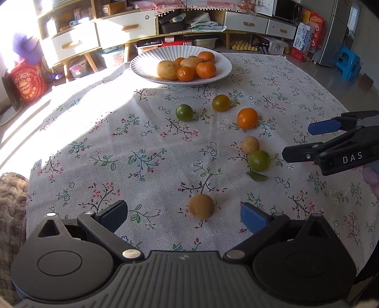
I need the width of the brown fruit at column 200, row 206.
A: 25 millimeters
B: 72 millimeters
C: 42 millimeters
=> A
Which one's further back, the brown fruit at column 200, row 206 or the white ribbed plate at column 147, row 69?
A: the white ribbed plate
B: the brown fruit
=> A
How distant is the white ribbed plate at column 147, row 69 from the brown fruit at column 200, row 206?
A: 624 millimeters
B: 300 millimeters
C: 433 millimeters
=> B
